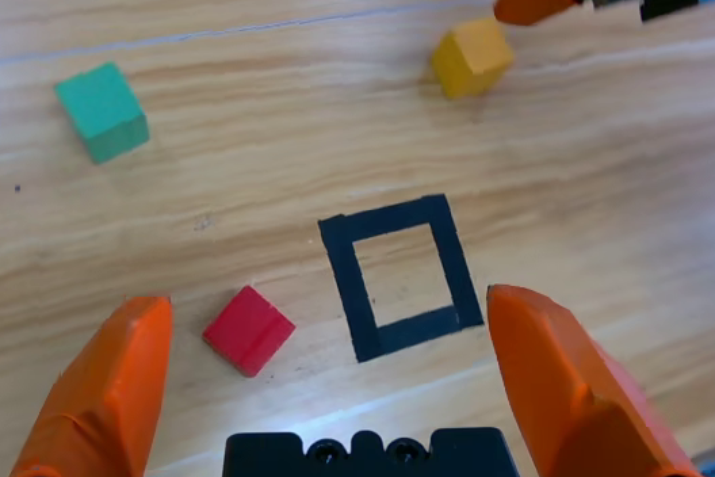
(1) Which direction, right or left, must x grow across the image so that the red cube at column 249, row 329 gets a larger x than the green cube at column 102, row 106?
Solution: right
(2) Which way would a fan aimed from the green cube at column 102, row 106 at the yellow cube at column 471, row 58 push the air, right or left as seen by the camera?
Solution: right
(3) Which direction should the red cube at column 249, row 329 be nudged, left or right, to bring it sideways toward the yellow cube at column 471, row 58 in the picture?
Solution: right
